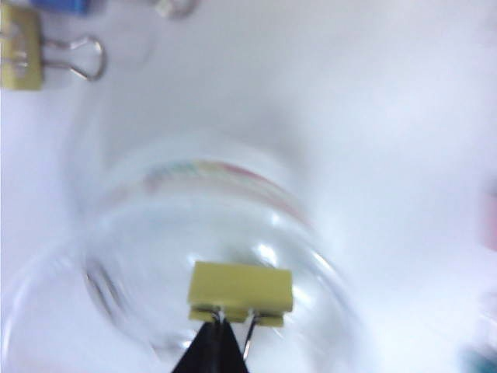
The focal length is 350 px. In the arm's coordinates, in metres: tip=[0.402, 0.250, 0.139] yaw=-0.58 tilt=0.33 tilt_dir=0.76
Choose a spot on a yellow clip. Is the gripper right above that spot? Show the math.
Yellow clip: pixel (234, 289)
Where the gripper would land: (223, 242)
Offset right in the picture ≈ 0.004 m
Offset up in the picture ≈ 0.009 m (measured parallel to the ground, though from here the point appears below the landing spot)
Picture right, in the arm's axes = (cos(yaw), sin(yaw)) = (cos(-0.58), sin(-0.58)) = (0.836, -0.548)
Picture up, in the arm's axes = (-sin(yaw), cos(yaw)) = (0.548, 0.836)
Move = offset right × picture right + offset up × picture up = 0.004 × (0.836, -0.548) + 0.009 × (0.548, 0.836) = (0.008, 0.005) m
Goal = tip + move = (0.402, 0.250) + (0.008, 0.005) = (0.410, 0.255) m
Length of the move = √(0.008² + 0.005²) = 0.009 m
Lined up (within 0.02 m)? 0.009 < 0.02, so yes
